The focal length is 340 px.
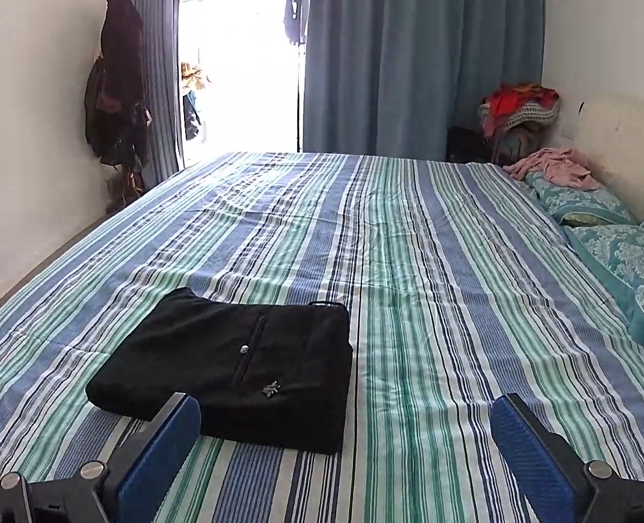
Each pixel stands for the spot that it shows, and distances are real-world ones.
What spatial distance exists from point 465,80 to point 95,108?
2.622 meters

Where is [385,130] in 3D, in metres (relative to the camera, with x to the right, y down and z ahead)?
(0.429, -0.930, 2.272)

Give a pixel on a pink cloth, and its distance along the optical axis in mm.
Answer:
[556,166], 1161 mm

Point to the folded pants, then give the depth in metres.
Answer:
[232,359], 0.375 metres

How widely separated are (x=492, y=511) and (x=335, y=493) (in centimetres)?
16.1

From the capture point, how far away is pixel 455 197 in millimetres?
1129

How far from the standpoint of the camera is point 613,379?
14.64 inches

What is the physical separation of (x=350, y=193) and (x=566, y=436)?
0.942 metres

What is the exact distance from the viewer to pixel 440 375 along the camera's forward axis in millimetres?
427

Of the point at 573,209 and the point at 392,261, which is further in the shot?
the point at 573,209

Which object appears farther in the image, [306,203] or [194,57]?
[194,57]

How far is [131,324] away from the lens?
1.674 ft

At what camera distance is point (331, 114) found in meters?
2.315

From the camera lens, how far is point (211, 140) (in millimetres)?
3303

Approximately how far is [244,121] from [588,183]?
3031 mm

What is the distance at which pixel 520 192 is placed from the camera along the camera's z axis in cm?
118.0

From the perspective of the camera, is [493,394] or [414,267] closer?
[493,394]

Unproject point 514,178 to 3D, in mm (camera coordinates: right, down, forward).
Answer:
(914, -423, 1431)

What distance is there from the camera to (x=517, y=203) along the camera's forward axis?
3.532 feet
